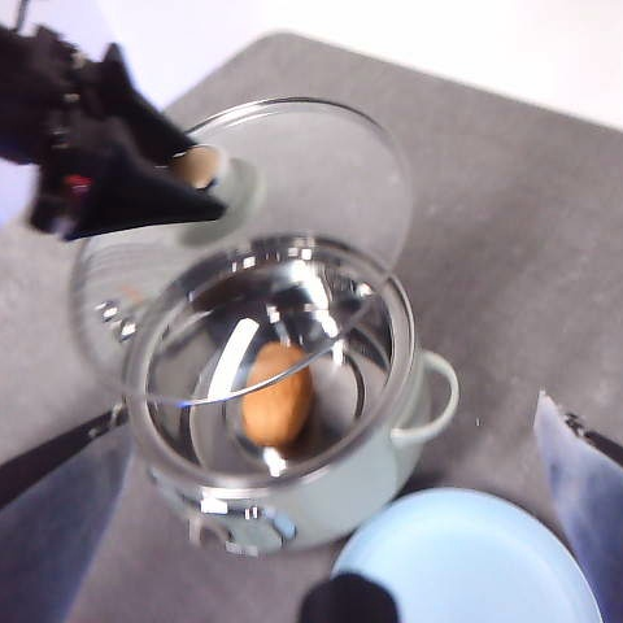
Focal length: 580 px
<question>If the gripper moves 5 inches in the direction it points, is it still short of the potato at 275,396, or not? Yes or no?</question>
<answer>yes</answer>
<question>State the lateral offset of the potato at 275,396 with respect to the gripper tips. In inches, please. Use signs: + is right.</question>
<answer>-2.0</answer>
